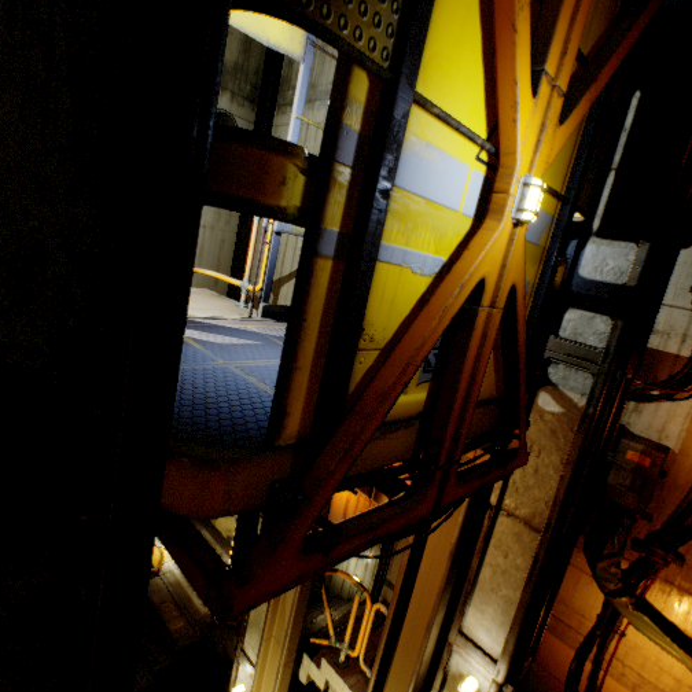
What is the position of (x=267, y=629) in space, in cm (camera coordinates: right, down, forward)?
(-111, 395, 618)

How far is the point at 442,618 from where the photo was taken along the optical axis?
4.44 meters

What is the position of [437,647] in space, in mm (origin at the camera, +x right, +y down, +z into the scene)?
(930, 3081, 4557)

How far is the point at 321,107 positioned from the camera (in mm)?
9405

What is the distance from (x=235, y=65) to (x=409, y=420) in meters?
10.8

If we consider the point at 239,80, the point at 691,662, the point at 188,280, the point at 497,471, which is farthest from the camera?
the point at 239,80

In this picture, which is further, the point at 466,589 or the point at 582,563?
the point at 582,563

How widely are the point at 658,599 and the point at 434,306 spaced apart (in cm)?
587

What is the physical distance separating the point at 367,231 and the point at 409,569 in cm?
413

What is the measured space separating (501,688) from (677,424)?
353cm

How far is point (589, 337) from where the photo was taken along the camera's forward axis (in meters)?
3.54

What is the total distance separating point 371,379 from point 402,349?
7.1 inches

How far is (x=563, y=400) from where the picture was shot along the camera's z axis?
368 cm

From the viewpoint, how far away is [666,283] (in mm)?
3515

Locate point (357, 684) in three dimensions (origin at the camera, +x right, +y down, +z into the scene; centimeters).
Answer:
(16, 479, 631)

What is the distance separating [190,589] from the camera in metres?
10.2

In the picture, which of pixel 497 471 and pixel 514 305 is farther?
pixel 497 471

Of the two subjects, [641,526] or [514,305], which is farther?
[641,526]

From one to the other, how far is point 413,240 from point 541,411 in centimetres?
262

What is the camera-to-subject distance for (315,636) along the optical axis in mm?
6977

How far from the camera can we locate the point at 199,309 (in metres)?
5.32

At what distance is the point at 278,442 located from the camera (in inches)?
63.5

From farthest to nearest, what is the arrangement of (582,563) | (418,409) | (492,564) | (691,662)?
(582,563)
(691,662)
(492,564)
(418,409)
